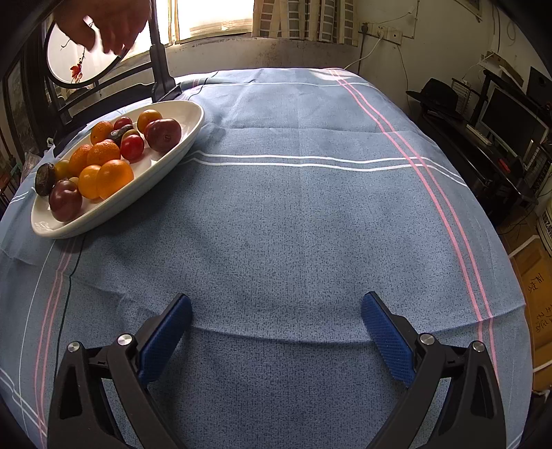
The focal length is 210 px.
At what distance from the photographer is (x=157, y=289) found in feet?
0.376

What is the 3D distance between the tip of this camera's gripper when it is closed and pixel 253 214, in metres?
0.058

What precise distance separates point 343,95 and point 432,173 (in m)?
0.236

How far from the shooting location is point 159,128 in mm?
170

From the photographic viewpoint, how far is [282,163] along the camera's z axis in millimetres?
186

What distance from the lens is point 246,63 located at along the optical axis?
2.544ft

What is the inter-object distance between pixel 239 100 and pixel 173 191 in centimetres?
23.1

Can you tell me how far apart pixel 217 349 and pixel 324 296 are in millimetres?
65

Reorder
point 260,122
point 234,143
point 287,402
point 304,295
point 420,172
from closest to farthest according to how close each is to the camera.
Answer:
point 287,402 → point 304,295 → point 420,172 → point 234,143 → point 260,122

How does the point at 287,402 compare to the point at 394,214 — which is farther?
the point at 394,214

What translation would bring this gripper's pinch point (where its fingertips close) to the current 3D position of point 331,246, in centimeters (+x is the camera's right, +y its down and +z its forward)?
(3.3, -2.9, 0.3)

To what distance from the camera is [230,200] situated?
15.8 centimetres

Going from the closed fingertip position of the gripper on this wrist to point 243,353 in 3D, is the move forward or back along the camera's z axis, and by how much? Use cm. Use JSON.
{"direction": "back", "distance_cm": 3.5}

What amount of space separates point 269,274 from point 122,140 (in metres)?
0.237

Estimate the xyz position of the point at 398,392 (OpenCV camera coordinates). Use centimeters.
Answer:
(6.3, 8.2, 7.5)

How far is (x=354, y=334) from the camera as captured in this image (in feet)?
0.323

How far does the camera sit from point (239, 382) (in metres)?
0.085

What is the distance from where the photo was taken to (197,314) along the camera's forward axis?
107mm

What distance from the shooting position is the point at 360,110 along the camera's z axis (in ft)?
0.861

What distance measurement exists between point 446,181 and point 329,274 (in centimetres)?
16.6

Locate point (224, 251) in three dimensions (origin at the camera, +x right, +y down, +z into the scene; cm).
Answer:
(-3.4, 1.0, 13.1)

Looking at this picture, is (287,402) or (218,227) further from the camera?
(218,227)

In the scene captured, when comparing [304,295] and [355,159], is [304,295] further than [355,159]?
No

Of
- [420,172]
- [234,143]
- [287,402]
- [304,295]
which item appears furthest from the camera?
[234,143]

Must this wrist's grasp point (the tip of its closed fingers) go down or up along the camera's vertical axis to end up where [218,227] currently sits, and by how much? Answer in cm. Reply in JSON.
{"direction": "up", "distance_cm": 4.2}

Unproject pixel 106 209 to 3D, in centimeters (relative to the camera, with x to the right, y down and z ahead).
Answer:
(-12.5, -1.9, 11.7)

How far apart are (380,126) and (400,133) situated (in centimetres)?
2.9
